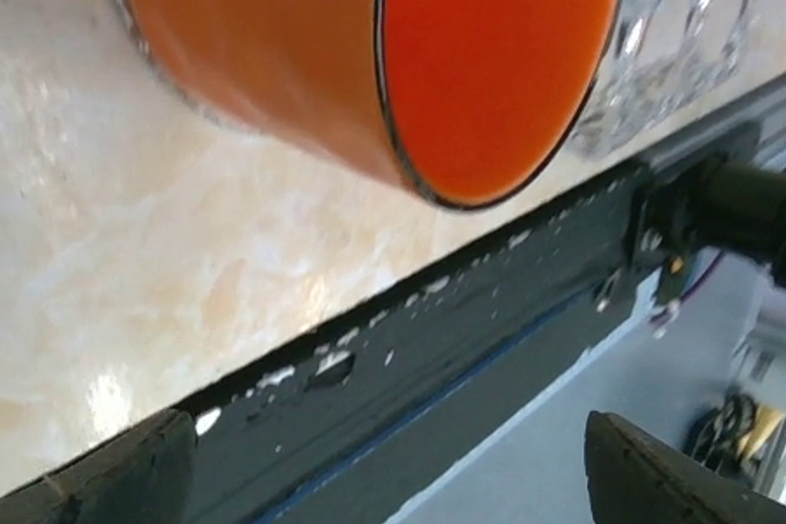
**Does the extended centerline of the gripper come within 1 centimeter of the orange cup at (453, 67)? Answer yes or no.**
No

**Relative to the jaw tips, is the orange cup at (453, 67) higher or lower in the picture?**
Higher

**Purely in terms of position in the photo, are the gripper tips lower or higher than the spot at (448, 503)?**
Higher

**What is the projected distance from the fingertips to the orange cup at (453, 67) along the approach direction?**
About 9.0 centimeters

